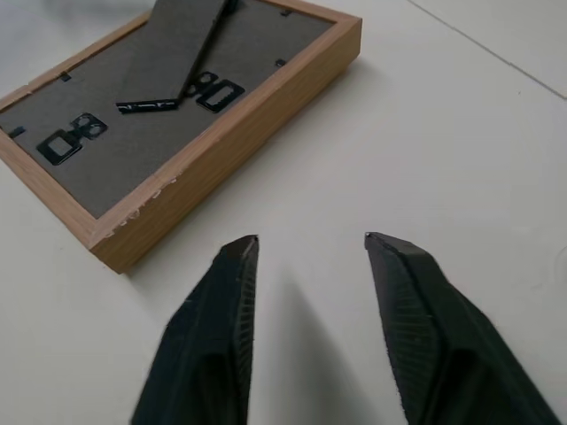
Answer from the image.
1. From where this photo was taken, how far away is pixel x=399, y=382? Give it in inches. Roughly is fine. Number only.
3
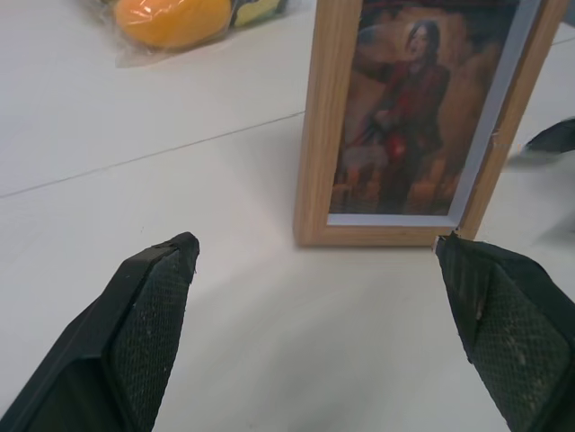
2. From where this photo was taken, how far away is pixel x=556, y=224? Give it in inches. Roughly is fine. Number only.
10
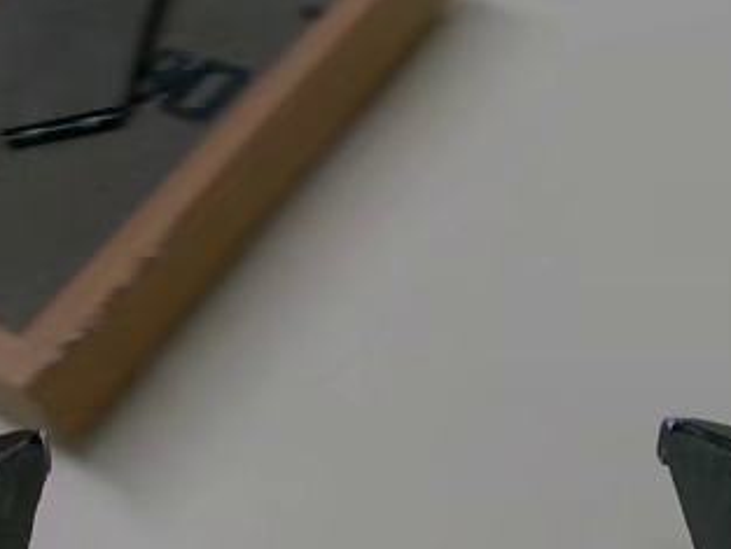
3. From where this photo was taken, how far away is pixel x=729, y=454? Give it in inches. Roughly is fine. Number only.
4
